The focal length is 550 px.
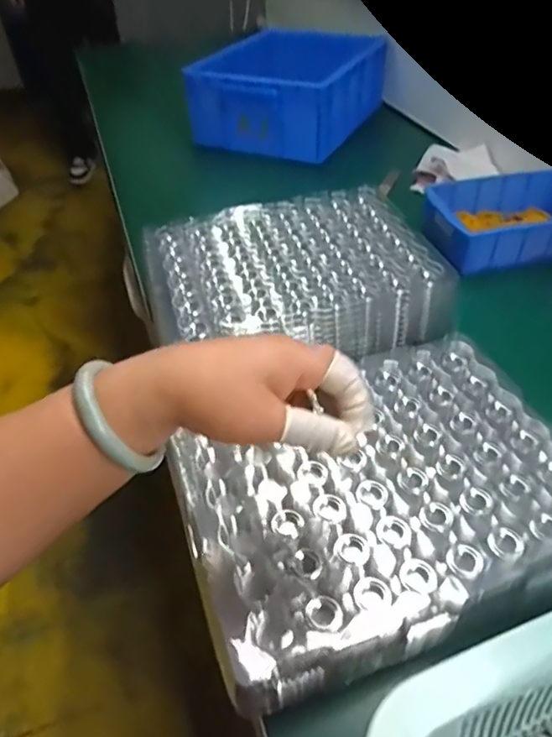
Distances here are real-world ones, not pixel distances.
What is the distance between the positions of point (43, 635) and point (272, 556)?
3.654 ft

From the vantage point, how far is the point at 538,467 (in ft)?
1.34

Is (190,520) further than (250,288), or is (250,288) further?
(250,288)

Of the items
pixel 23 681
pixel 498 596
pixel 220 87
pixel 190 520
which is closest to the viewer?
pixel 498 596

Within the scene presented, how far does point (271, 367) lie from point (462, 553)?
193mm

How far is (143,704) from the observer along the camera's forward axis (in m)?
1.12

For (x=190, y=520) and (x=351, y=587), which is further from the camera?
(x=190, y=520)

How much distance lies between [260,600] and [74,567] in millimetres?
1130

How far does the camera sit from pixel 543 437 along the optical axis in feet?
1.38

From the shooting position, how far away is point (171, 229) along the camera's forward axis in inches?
24.78

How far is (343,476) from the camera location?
1.332 ft

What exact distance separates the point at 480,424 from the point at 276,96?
708 mm

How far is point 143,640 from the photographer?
121.0 centimetres

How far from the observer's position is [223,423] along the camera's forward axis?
0.27 meters

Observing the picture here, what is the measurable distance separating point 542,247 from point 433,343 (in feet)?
0.92

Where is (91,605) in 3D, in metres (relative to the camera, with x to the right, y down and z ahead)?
(-0.428, 0.551, 1.271)

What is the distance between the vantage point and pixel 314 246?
23.61 inches

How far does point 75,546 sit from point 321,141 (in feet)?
3.54

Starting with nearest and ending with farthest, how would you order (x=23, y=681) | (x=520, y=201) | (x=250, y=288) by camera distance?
(x=250, y=288) < (x=520, y=201) < (x=23, y=681)

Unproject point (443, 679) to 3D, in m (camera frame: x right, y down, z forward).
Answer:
(0.074, 0.137, 0.241)

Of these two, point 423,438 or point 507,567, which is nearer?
point 507,567

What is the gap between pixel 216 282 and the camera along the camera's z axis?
1.830ft

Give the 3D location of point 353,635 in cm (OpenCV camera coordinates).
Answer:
(4.6, 15.8, 32.2)
